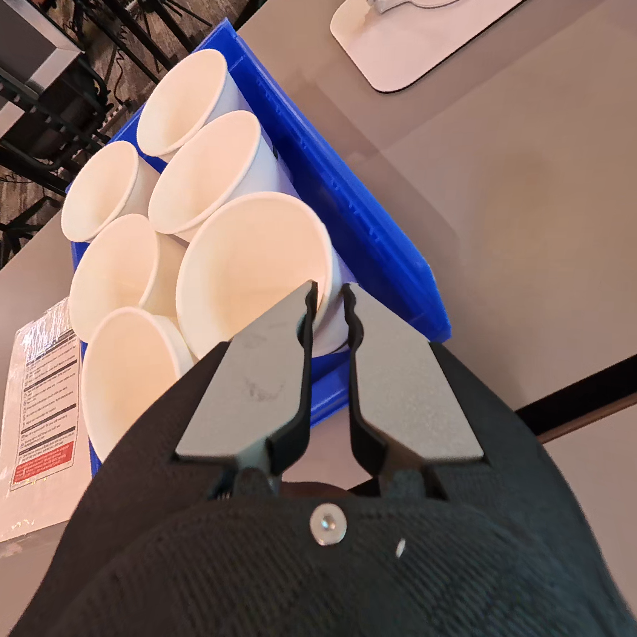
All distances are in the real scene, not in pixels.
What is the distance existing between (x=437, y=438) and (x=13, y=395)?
1.981ft

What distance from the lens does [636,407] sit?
153 millimetres

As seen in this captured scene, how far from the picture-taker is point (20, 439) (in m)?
0.419

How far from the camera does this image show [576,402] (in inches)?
6.51

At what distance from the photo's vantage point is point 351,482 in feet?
0.696

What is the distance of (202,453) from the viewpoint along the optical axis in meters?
0.066

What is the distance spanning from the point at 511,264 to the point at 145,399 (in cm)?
23.6

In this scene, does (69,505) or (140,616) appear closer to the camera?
(140,616)

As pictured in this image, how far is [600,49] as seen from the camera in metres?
0.201

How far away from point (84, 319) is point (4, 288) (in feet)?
1.782

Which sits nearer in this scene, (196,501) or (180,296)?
(196,501)

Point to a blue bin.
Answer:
(361, 232)

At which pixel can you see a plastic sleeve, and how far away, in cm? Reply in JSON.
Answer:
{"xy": [36, 420], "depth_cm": 41.3}

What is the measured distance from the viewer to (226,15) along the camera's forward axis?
2.020 metres

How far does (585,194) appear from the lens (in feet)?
0.609

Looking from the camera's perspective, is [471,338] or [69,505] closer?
[471,338]

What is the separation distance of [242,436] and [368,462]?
0.102 ft

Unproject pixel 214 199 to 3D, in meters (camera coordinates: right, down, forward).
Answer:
(-0.060, -0.070, 0.180)

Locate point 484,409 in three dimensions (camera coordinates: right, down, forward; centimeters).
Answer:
(4.1, 2.2, 7.3)
